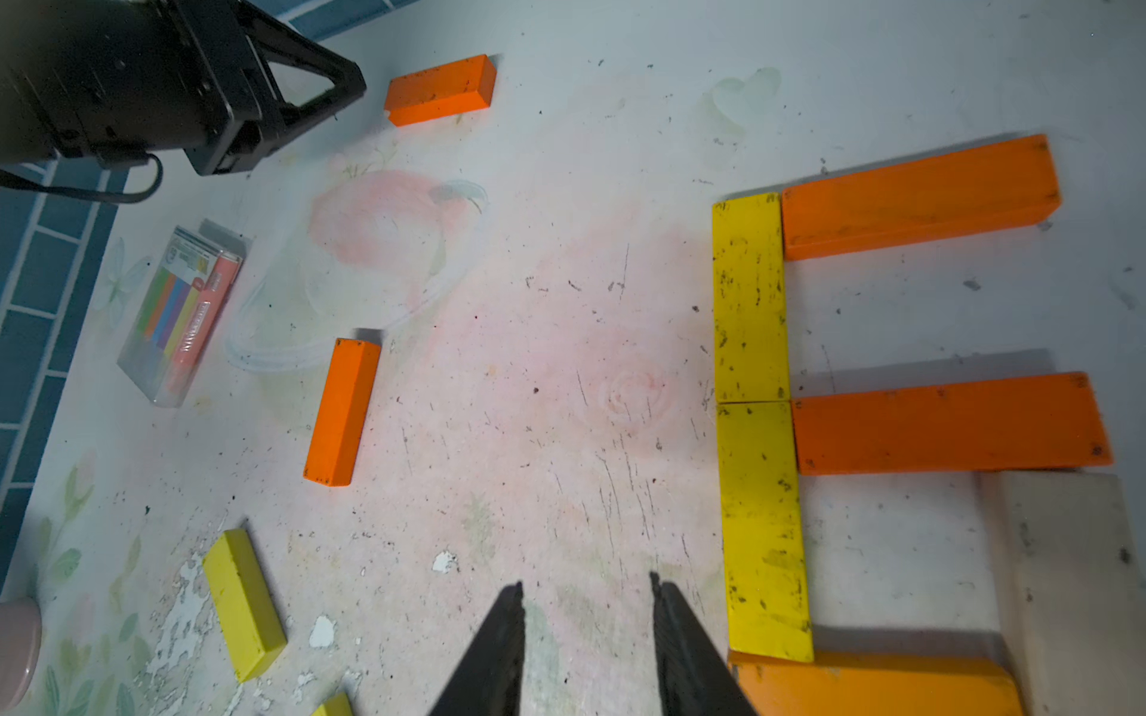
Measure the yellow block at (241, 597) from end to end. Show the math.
Actual size ≈ 9.2 cm
Opposite edges: (222, 535), (265, 670)
Size in pixels = sqrt((265 - 222)^2 + (670 - 535)^2) = 142 px
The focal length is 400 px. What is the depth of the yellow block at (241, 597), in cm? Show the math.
Depth = focal length * actual size / size in pixels = 400 * 9.2 / 142 = 25.9 cm
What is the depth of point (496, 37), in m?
0.304
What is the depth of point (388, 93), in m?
0.314
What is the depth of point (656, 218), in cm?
22.2
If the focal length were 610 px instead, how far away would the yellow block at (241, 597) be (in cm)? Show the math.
Depth = focal length * actual size / size in pixels = 610 * 9.2 / 142 = 39.5 cm
